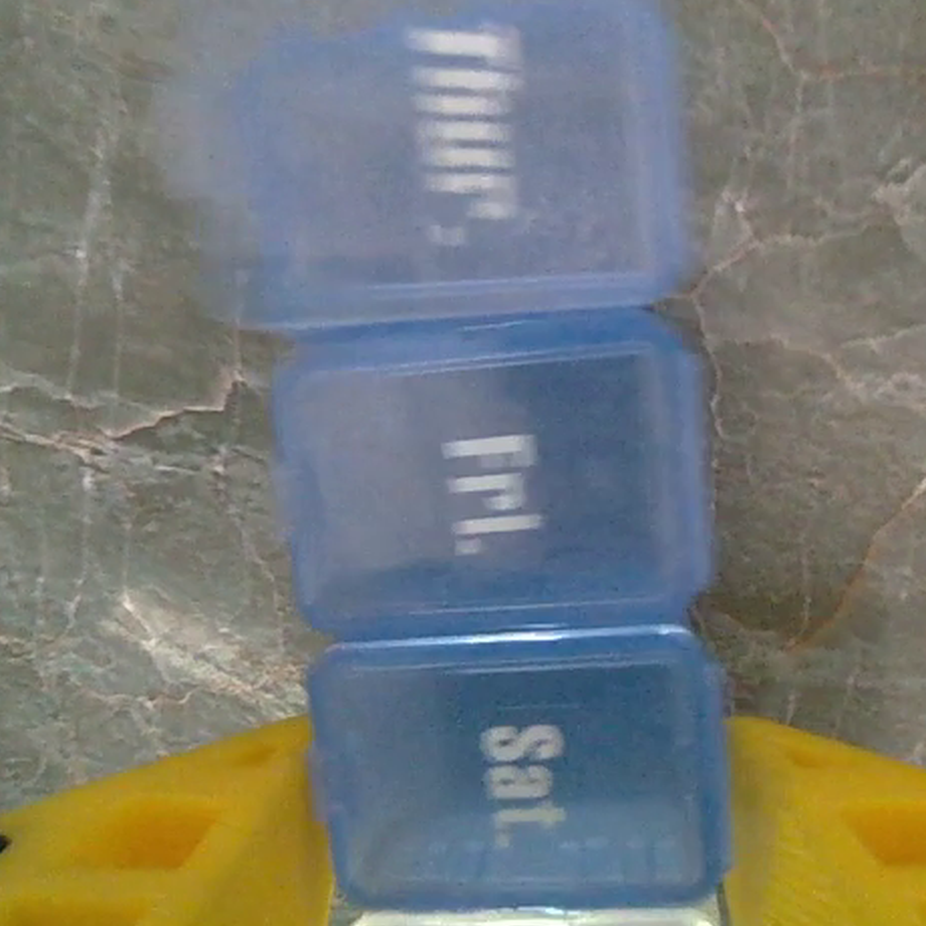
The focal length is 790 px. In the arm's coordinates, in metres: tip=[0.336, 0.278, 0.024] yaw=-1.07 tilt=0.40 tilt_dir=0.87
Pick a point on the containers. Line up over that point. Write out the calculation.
Containers: pixel (492, 488)
Where the gripper would land: (532, 756)
Error right in the image ≈ -0.002 m
Error up in the image ≈ 0.034 m
Image right, in the arm's axes = (cos(yaw), sin(yaw)) = (cos(-1.07), sin(-1.07)) = (0.480, -0.877)
Image up, in the arm's axes = (-sin(yaw), cos(yaw)) = (0.877, 0.480)
Move = error right × image right + error up × image up = -0.002 × (0.480, -0.877) + 0.034 × (0.877, 0.480) = (0.029, 0.018) m
Target = tip + move = (0.336, 0.278) + (0.029, 0.018) = (0.365, 0.296) m
Distance to move = √(0.029² + 0.018²) = 0.034 m
Lined up before moving (within 0.02 m)? 0.034 ≥ 0.02, so no
